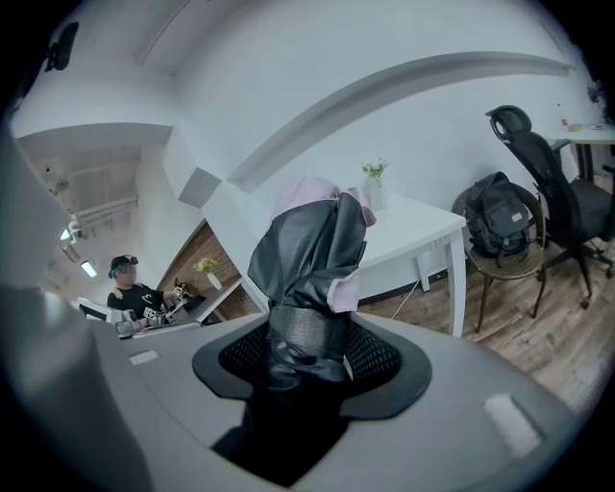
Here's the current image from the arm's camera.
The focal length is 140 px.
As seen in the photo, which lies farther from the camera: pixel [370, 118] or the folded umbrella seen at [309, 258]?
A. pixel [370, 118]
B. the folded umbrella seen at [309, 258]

A.

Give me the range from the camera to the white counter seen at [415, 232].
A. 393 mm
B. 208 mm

A.

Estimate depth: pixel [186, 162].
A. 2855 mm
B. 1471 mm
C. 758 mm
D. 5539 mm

C.

